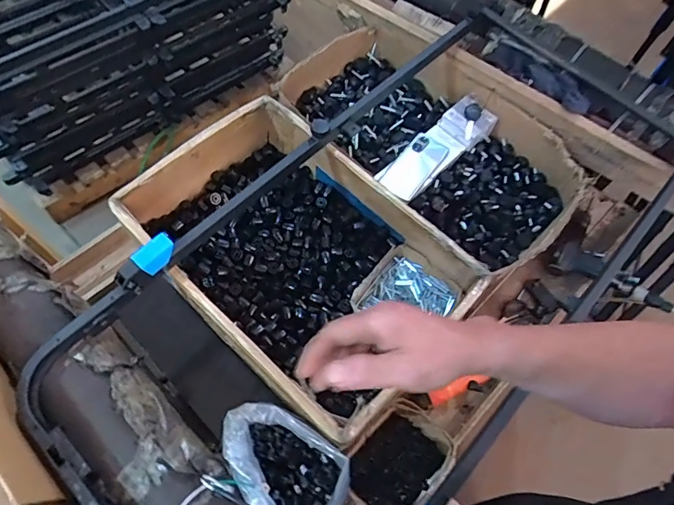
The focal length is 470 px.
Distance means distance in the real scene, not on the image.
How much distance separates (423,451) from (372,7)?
87.2cm

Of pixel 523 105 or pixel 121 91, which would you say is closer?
pixel 523 105

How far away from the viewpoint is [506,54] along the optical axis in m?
0.927

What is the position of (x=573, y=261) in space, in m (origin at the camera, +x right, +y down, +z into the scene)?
(0.464, 0.018, 0.928)

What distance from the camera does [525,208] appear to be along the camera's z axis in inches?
36.07

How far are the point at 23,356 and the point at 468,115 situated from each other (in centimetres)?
83.8

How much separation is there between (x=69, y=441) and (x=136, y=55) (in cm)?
139.7

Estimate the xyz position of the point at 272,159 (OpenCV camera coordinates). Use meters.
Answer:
(-0.127, -0.185, 0.941)

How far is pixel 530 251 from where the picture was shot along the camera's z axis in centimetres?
78.3

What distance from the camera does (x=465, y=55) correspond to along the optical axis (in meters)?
0.918

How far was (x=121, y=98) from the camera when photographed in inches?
70.93

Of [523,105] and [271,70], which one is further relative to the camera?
[271,70]

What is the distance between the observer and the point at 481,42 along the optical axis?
0.954m

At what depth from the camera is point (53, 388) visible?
0.602m

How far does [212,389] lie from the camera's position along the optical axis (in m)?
1.000

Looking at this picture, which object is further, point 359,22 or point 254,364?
point 359,22

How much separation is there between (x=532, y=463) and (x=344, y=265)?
0.568 metres

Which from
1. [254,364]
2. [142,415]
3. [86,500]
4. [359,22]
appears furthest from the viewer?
[359,22]

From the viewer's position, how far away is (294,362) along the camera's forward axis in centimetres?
77.3

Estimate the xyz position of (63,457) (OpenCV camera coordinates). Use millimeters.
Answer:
(-316, 237, 547)

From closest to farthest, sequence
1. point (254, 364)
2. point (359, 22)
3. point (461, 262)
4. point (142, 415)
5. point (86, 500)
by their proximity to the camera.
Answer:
point (86, 500) < point (142, 415) < point (254, 364) < point (461, 262) < point (359, 22)

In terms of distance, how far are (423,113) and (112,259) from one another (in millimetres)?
705

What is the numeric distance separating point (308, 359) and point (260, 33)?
5.937 feet
